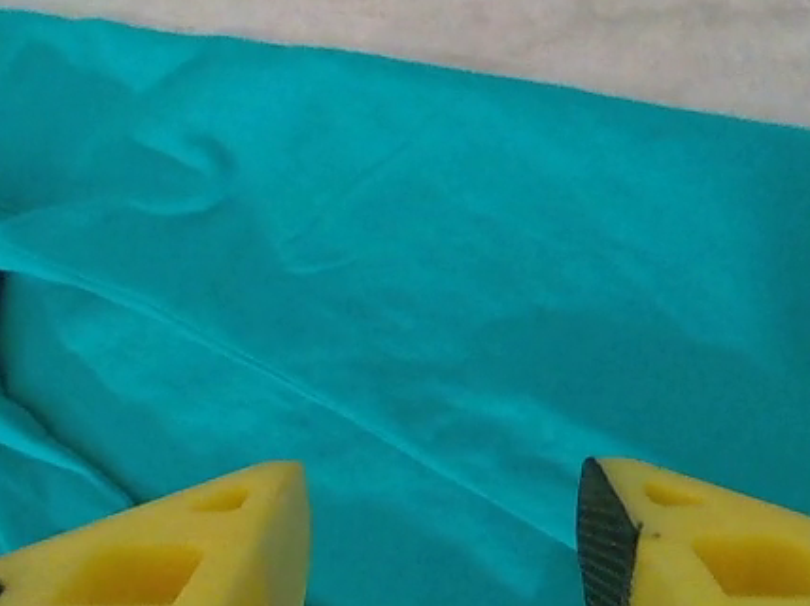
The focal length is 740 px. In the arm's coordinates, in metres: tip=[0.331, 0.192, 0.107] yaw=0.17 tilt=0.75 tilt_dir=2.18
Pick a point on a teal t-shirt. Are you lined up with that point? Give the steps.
Teal t-shirt: at (499, 276)
Going straight down, the gripper lands at: (583, 439)
Gap right in the picture ≈ -0.019 m
Gap up in the picture ≈ 0.039 m
Picture right, in the arm's axes = (cos(yaw), sin(yaw)) = (cos(0.17), sin(0.17)) = (0.986, 0.169)
Picture up, in the arm's axes = (-sin(yaw), cos(yaw)) = (-0.169, 0.986)
Move = gap right × picture right + gap up × picture up = -0.019 × (0.986, 0.169) + 0.039 × (-0.169, 0.986) = (-0.025, 0.035) m
New position = tip + move = (0.331, 0.192) + (-0.025, 0.035) = (0.306, 0.227) m
Length of the move = √((-0.025)² + 0.035²) = 0.043 m
Lined up (within 0.02 m)? 0.043 ≥ 0.02, so no
